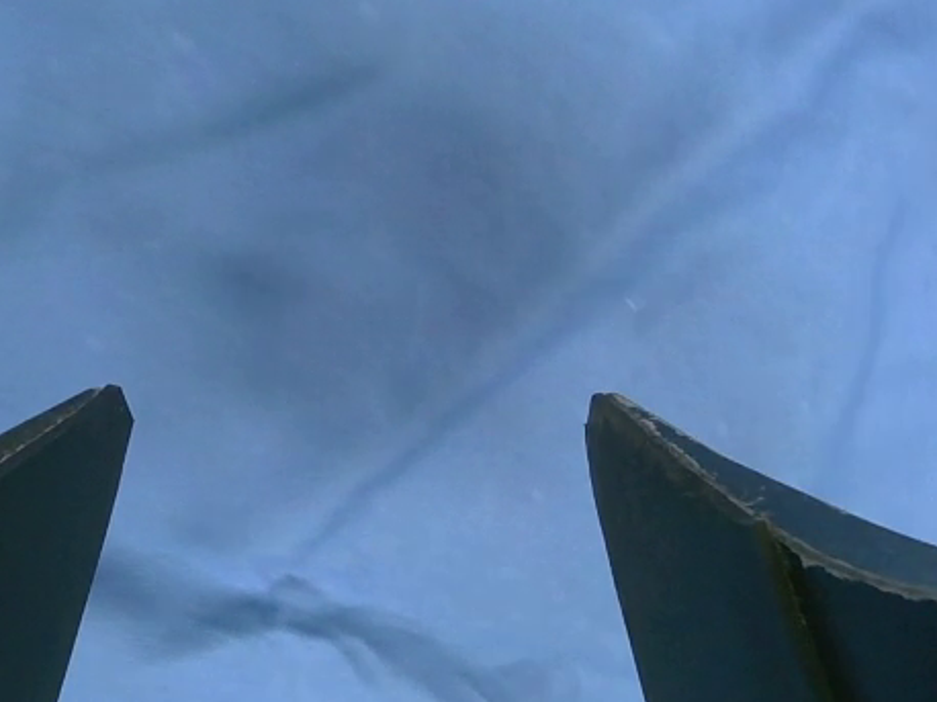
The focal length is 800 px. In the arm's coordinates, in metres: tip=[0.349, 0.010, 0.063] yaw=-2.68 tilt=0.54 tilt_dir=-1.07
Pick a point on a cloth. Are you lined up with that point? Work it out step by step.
Cloth: at (369, 123)
Going straight down, the gripper lands at: (365, 325)
Offset right in the image ≈ 0.000 m
Offset up in the image ≈ 0.048 m
Image right, in the arm's axes = (cos(yaw), sin(yaw)) = (cos(-2.68), sin(-2.68)) = (-0.895, -0.445)
Image up, in the arm's axes = (-sin(yaw), cos(yaw)) = (0.445, -0.895)
Move = offset right · image right + offset up · image up = 0.000 · (-0.895, -0.445) + 0.048 · (0.445, -0.895) = (0.021, -0.043) m
Goal = tip + move = (0.349, 0.010) + (0.021, -0.043) = (0.370, -0.033) m
Length of the move = √(0.021² + (-0.043)²) = 0.048 m
Lined up (within 0.02 m)? 0.048 ≥ 0.02, so no
